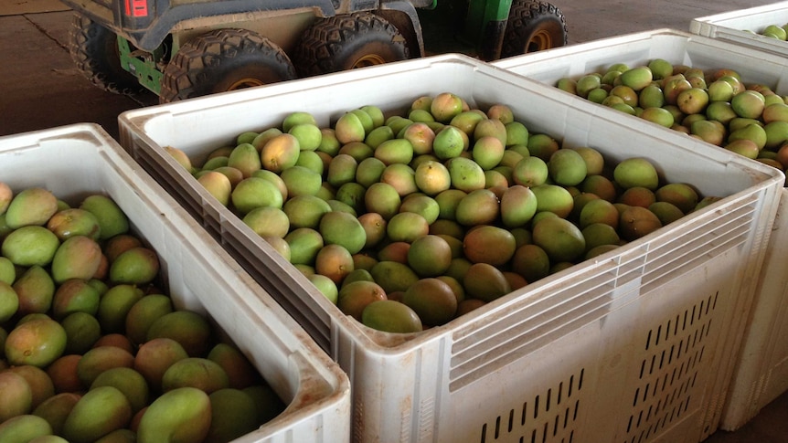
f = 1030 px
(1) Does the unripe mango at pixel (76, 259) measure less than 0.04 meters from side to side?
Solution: no
